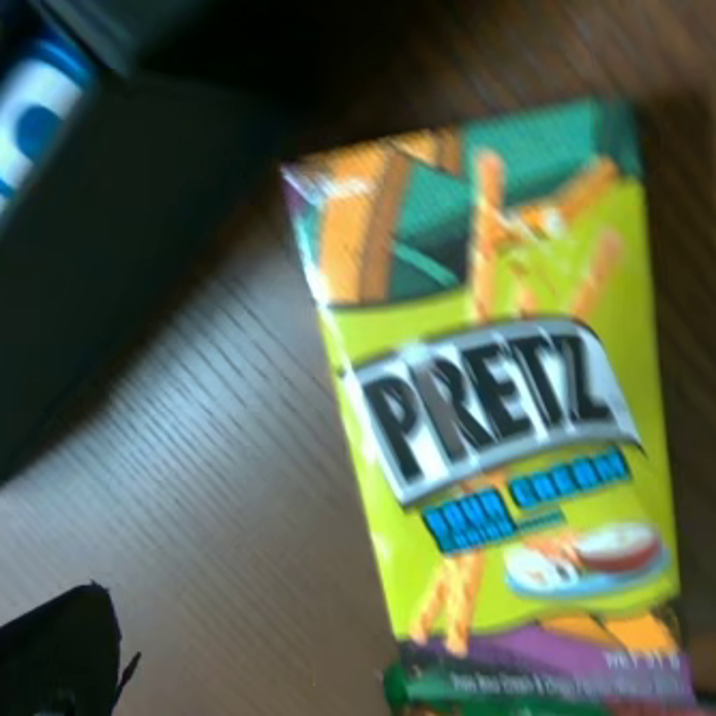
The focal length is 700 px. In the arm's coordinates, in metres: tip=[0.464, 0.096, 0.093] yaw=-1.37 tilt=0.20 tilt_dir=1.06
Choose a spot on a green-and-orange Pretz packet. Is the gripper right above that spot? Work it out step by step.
Green-and-orange Pretz packet: pixel (474, 224)
Where the gripper would land: (494, 439)
Gap right in the image ≈ -0.005 m
Gap up in the image ≈ 0.049 m
Image right, in the arm's axes = (cos(yaw), sin(yaw)) = (cos(-1.37), sin(-1.37)) = (0.199, -0.980)
Image up, in the arm's axes = (-sin(yaw), cos(yaw)) = (0.980, 0.199)
Move = gap right * image right + gap up * image up = -0.005 * (0.199, -0.980) + 0.049 * (0.980, 0.199) = (0.047, 0.015) m
New position = tip + move = (0.464, 0.096) + (0.047, 0.015) = (0.511, 0.111) m
Distance to move = sqrt(0.047^2 + 0.015^2) = 0.049 m
Lined up (within 0.02 m)? 0.049 >= 0.02, so no
